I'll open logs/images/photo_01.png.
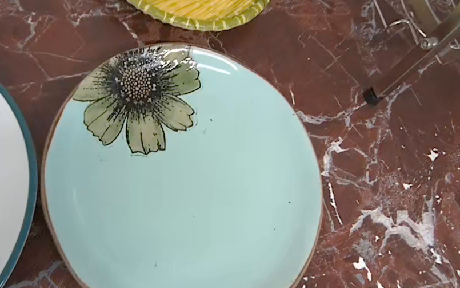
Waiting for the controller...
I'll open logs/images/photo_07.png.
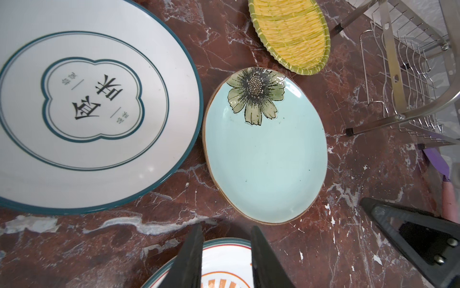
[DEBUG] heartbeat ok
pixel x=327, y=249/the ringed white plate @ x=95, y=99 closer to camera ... ringed white plate @ x=95, y=99
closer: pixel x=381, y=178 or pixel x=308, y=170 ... pixel x=308, y=170
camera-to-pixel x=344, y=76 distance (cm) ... 35
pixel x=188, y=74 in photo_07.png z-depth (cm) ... 19
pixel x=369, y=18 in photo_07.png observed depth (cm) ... 45
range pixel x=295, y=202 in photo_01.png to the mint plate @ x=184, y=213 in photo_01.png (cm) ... 9
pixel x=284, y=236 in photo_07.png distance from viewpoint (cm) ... 23
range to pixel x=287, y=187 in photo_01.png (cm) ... 30
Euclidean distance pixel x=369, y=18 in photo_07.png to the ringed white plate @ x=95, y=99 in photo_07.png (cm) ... 67
